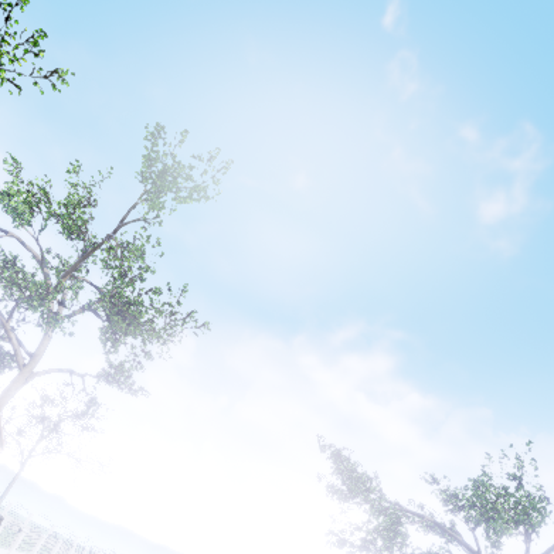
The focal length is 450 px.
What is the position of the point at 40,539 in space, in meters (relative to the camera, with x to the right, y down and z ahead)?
(-16.68, 18.46, 29.74)

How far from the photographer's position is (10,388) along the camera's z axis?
34.9 m

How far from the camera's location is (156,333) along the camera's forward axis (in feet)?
131

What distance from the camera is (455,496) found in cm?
1692

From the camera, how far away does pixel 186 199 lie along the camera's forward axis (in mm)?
37292

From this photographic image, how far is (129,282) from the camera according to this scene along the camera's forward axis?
3580 centimetres

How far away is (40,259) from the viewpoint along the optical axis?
1669 inches

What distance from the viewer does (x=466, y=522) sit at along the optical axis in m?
16.7

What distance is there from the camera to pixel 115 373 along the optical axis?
47951mm

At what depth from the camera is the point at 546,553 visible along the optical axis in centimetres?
1595
